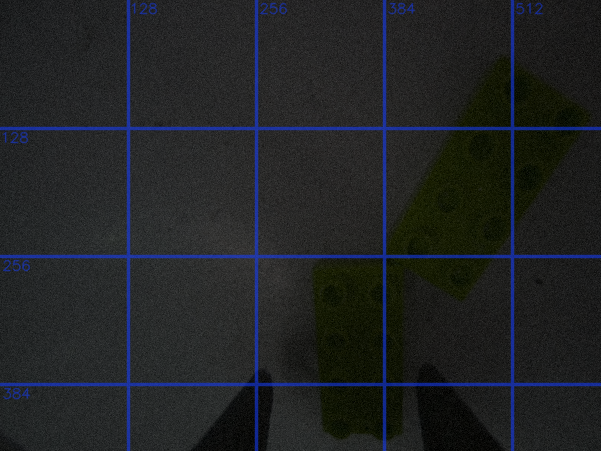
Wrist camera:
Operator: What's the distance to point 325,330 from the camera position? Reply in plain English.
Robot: Point 325,330 sits about 8.5 cm away.
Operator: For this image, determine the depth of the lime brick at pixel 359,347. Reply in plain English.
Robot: Roughly 8.5 cm from the viewpoint.
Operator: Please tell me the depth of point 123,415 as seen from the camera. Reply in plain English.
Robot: Close to 11.9 cm.
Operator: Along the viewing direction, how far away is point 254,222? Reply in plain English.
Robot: About 9.4 cm from the camera.
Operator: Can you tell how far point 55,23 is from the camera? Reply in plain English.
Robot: That's 9.3 cm.
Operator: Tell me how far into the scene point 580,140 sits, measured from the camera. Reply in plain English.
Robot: Roughly 7.4 cm.
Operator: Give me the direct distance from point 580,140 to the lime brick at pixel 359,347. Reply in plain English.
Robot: The distance is about 9.4 cm.
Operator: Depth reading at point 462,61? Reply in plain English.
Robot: Estimated at 7.6 cm.
